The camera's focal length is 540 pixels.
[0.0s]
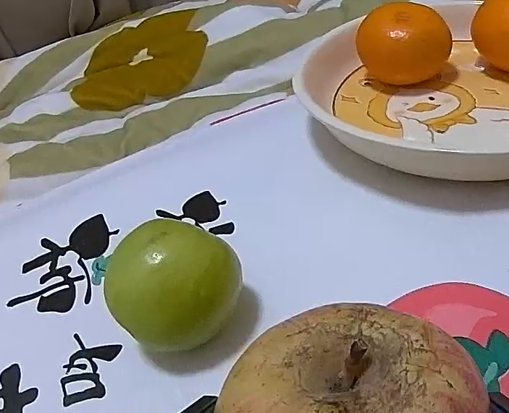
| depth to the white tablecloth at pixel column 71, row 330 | 24.3 centimeters. |
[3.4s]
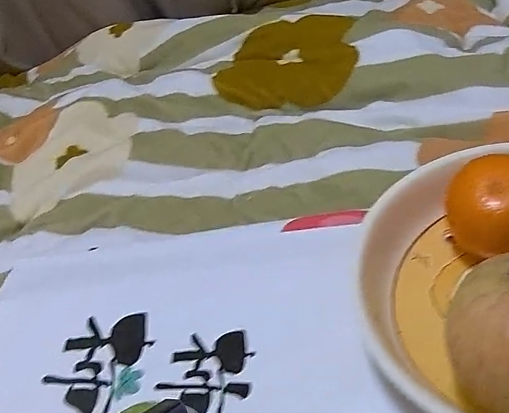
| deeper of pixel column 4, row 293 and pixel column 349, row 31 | Pixel column 349, row 31. |
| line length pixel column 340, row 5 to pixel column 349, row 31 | 30.6 centimeters. |
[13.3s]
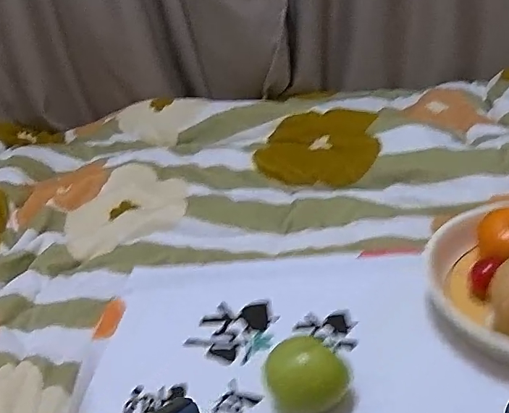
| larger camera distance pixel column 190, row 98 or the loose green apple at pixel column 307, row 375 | Pixel column 190, row 98. |
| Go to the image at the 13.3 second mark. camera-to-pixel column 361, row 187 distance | 95.3 centimeters. |
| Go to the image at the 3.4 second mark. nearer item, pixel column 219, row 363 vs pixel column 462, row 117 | Pixel column 219, row 363. |
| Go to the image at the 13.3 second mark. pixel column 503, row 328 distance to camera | 31.6 centimeters. |
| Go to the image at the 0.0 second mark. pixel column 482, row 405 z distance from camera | 11.0 centimeters. |
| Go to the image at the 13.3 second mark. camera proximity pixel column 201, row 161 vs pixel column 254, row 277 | Pixel column 254, row 277. |
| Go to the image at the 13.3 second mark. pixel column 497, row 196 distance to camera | 83.2 centimeters. |
